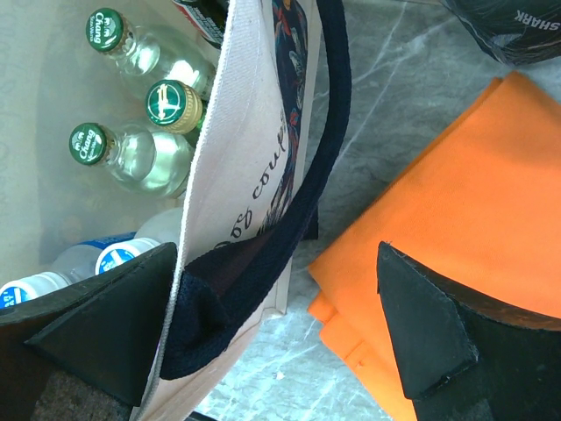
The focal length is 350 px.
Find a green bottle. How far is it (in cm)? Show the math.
Position in the image: (151, 54)
Endpoints: (136, 95), (158, 26)
Size in pixels = sqrt((158 - 136)^2 + (95 - 26)^2) = 72 px
Actual size ≈ 5.1 cm
Distance = focal length * actual size / size in pixels = 350 * 5.1 / 72 = 24.8 cm
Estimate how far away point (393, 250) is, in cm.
12.8
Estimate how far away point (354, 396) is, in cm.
34.5
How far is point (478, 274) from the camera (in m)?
0.285
